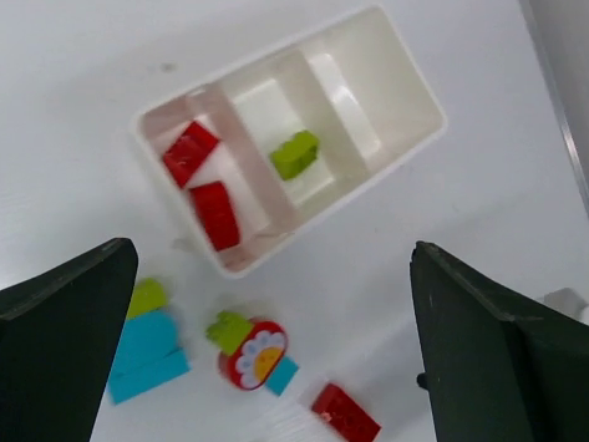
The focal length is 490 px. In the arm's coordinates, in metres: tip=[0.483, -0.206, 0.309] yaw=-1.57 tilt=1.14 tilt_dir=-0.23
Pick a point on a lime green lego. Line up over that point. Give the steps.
Lime green lego: pixel (298, 152)
Where the gripper would land: (126, 280)
Error right in the picture ≈ 0.140 m
Error up in the picture ≈ 0.119 m
Picture right, in the arm's axes = (cos(yaw), sin(yaw)) = (cos(-1.57), sin(-1.57)) = (0.001, -1.000)
Picture up, in the arm's axes = (-sin(yaw), cos(yaw)) = (1.000, 0.001)
Move = error right × picture right + error up × picture up = 0.140 × (0.001, -1.000) + 0.119 × (1.000, 0.001) = (0.119, -0.140) m
New position = tip + move = (0.483, -0.206) + (0.119, -0.140) = (0.602, -0.346) m
Length of the move = √(0.119² + (-0.140)²) = 0.184 m
Lined up already (within 0.02 m)? 0.184 ≥ 0.02, so no
